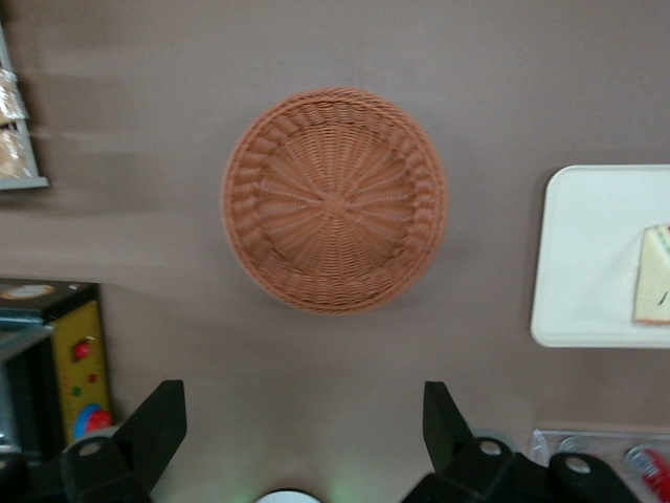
Find the basket. Give the pixel, then the depth in inches. Return JSON. Answer: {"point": [335, 200], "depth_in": 22.3}
